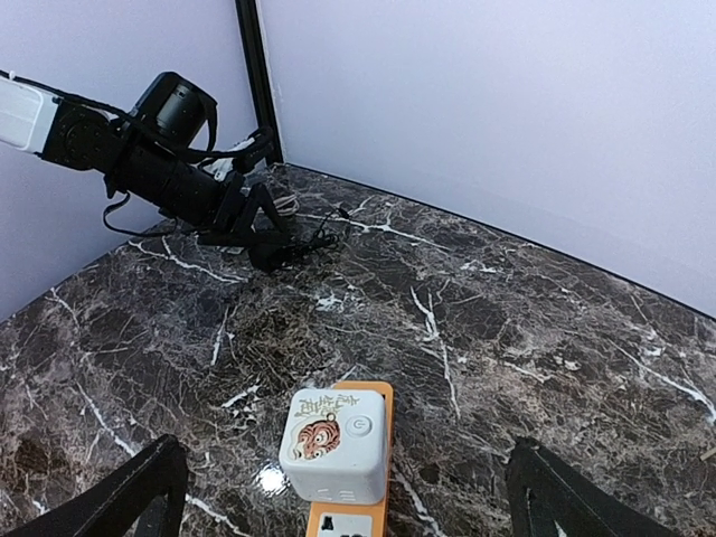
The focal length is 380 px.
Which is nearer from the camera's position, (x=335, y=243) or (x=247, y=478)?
(x=247, y=478)

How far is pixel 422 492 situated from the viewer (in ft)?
0.806

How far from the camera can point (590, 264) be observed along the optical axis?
44.7 centimetres

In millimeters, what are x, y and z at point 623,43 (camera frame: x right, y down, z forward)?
(295, -242, 286)

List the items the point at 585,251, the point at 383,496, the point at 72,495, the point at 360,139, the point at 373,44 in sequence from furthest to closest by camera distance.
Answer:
the point at 360,139
the point at 373,44
the point at 585,251
the point at 72,495
the point at 383,496

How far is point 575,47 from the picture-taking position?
12.91 inches

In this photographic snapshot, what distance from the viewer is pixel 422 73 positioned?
48.9cm

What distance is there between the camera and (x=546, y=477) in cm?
7.3

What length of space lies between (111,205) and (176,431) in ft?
1.467

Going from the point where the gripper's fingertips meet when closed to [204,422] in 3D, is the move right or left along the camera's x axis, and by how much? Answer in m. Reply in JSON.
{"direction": "left", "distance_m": 0.129}

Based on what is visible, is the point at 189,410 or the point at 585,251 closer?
the point at 189,410

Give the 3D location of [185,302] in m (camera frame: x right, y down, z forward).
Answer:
(-0.201, 0.040, 0.446)

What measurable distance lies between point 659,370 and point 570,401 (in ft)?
0.380

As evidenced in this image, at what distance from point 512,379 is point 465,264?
0.172 metres

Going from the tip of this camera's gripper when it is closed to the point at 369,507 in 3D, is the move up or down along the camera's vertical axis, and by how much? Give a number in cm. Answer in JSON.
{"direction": "down", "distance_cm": 10.0}

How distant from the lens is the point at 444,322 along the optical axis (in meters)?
0.379

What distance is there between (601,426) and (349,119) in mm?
580

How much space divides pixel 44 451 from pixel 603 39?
0.733 m

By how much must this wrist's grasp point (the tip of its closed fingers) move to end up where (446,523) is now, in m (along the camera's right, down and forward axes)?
(0.070, 0.126, 0.131)

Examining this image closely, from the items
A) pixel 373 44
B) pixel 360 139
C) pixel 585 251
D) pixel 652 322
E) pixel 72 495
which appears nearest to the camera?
pixel 72 495

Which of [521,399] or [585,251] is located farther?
[585,251]

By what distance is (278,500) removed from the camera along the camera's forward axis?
0.251m

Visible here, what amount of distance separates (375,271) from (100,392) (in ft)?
1.138

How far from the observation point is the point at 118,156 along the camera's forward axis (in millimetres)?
303

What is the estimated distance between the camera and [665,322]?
32.9 cm

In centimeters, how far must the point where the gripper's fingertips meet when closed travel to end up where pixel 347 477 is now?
11.0

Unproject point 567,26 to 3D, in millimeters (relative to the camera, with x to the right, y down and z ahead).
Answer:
(246, -272, 320)
